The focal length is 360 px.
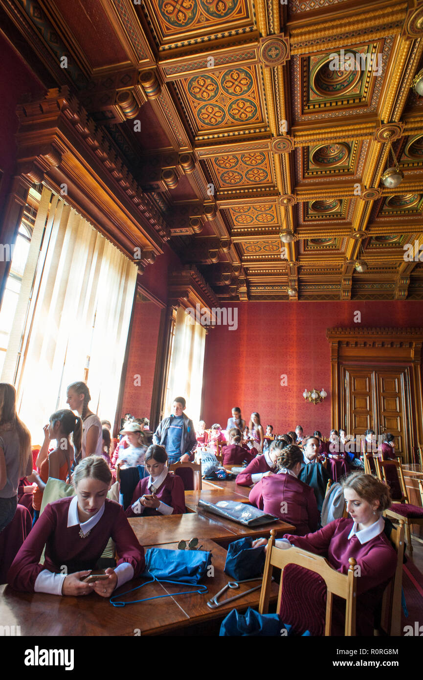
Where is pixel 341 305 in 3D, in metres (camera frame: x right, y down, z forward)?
(3.74, -0.99, 10.30)

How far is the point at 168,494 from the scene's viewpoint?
9.00ft

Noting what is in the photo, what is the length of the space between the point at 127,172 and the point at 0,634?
4701 mm

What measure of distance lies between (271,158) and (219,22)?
2.07 m

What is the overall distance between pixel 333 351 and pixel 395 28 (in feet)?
24.3

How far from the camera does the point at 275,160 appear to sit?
5.38m

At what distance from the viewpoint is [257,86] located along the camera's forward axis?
13.8 ft

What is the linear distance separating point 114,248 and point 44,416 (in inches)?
102

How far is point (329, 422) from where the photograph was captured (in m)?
9.62

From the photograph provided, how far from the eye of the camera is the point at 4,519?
2.10m

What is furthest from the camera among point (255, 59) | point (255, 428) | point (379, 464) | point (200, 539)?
point (255, 428)

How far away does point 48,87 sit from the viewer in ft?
12.2

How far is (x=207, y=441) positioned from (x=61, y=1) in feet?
22.3

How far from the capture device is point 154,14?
3559mm

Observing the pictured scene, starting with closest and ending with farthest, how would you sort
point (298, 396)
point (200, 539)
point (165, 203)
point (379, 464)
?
1. point (200, 539)
2. point (379, 464)
3. point (165, 203)
4. point (298, 396)

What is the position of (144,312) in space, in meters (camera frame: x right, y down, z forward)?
(-1.36, -0.57, 7.33)

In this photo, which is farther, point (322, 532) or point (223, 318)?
point (223, 318)

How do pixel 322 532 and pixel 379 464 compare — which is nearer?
pixel 322 532

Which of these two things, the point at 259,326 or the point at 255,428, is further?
the point at 259,326

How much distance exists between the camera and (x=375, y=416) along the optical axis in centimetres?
946

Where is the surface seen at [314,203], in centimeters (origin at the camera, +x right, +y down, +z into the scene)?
(196, -260, 681)

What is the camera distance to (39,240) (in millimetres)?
3580

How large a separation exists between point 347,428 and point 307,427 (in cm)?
104
